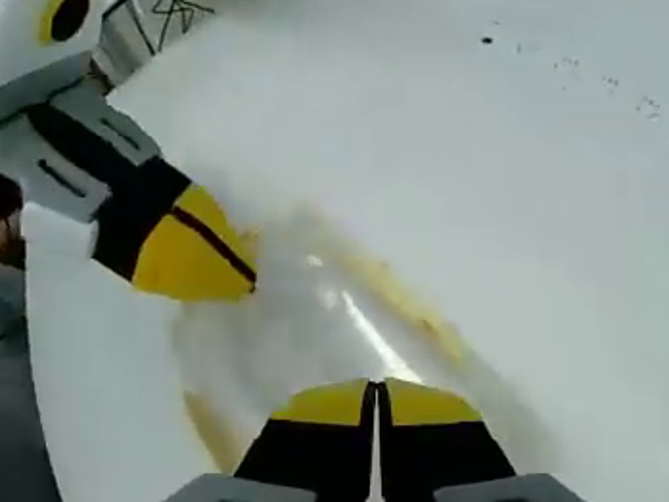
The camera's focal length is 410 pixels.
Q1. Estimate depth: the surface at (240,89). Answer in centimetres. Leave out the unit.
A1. 43.7

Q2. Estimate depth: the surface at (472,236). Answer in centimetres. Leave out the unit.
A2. 25.0

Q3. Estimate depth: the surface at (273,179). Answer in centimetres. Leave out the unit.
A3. 33.9

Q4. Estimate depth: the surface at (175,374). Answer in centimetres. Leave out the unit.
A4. 27.8

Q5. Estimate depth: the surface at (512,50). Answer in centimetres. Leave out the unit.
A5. 32.0

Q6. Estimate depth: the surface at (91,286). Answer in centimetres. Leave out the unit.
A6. 36.3

